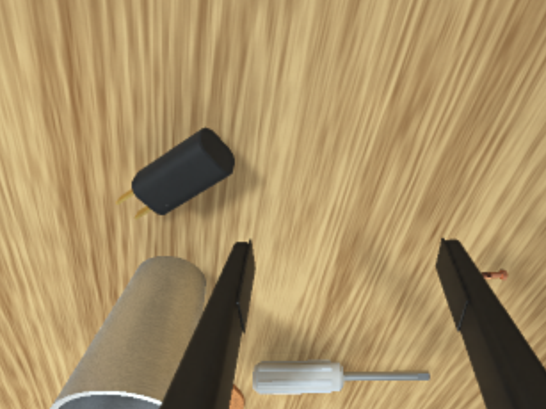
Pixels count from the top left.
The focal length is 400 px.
### Identify the one closer to the camera: the plug at column 182, row 173 or the screwdriver at column 315, row 376. Tell me briefly.
The plug is nearer the lens.

### Say how far the plug at column 182, row 173 is from the screwdriver at column 315, row 376. Round it. Tell me briefly.
Looks like 21 cm.

### How far does the cup at column 132, row 358 lie from the point of view of this shot? Round it. Tell me briefly.
Depth: 20 cm.

### Would pixel column 68, row 319 be farther from the viewpoint than pixel column 185, row 168? True or false?
True

### Between pixel column 505, row 288 and pixel column 208, row 125, which is further from where the shot was taken? Tell me briefly.
The more distant is pixel column 505, row 288.

### Distance of pixel column 363, row 150 from the lens? Round it. Tell me briefly.
I'd estimate 21 cm.

